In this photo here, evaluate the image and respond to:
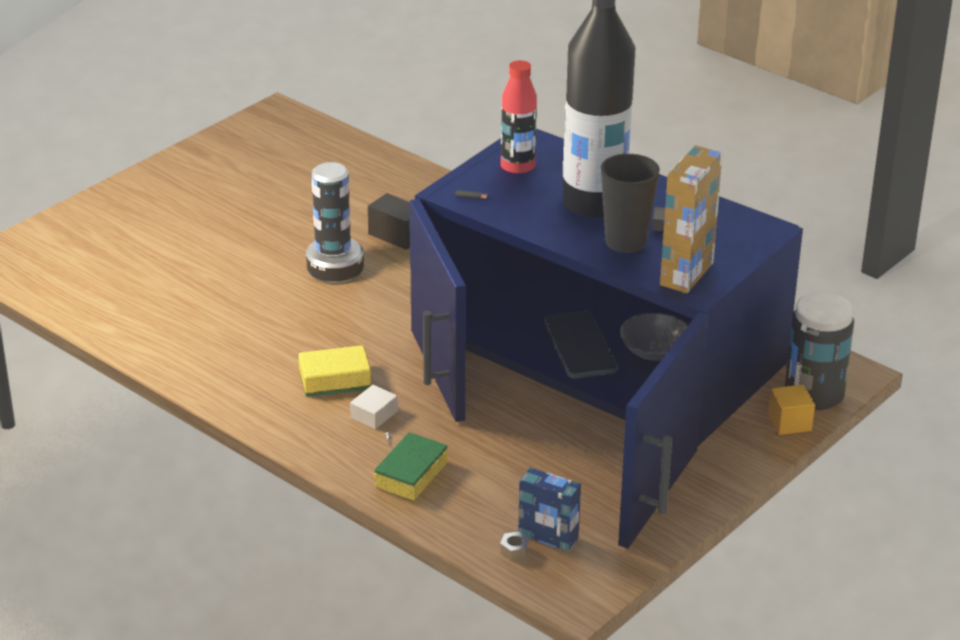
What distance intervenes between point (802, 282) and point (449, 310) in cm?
192.4

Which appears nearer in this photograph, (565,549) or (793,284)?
(565,549)

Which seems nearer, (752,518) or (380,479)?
(380,479)

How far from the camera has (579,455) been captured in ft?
8.98

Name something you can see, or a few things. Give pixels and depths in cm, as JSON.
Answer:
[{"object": "can", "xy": [335, 265], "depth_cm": 304.4}, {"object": "nut", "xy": [512, 542], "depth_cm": 258.4}]

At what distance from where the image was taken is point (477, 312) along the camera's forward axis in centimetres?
297.3

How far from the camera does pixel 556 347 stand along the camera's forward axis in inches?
113.89

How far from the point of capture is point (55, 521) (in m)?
3.82

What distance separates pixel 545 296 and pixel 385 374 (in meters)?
0.28

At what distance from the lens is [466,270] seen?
2993 mm

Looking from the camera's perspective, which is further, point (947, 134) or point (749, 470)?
point (947, 134)

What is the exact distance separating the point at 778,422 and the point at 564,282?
1.409 feet

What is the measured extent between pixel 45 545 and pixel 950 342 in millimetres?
1875

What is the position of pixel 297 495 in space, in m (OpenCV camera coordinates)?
(-0.340, 0.327, 3.888)

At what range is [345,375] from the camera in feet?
9.28

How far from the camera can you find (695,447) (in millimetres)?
2726

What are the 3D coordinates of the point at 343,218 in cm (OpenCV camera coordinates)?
(-19.8, -14.7, 302.6)

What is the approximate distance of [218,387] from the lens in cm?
285.3
